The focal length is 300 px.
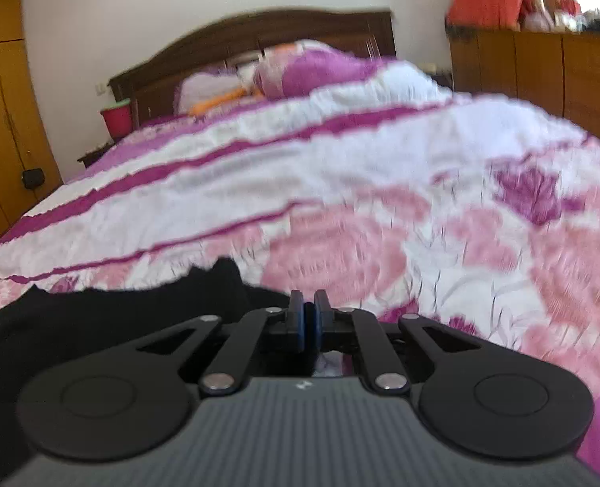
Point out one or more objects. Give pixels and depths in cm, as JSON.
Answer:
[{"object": "black cloth", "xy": [122, 314], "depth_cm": 19.1}]

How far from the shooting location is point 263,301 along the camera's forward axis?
168mm

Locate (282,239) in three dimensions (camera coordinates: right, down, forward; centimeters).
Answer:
(-1.5, -0.4, 25.2)

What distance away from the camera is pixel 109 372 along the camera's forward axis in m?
0.05

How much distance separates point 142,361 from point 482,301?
179mm

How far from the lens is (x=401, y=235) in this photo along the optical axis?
22.5 centimetres

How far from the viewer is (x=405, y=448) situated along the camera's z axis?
0.04 meters

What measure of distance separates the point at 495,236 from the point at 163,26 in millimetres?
2301

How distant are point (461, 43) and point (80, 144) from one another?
3109 millimetres

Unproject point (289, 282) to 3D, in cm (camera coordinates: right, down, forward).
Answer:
(-0.8, 2.8, 20.9)

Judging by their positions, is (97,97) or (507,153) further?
(97,97)

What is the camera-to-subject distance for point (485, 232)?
0.21 m

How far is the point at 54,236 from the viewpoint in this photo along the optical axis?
40.6 cm

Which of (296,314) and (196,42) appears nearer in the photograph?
(296,314)

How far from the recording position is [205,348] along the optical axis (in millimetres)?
75

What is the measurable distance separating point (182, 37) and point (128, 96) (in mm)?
596

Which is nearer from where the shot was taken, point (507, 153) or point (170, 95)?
point (507, 153)

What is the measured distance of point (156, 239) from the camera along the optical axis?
0.32 m
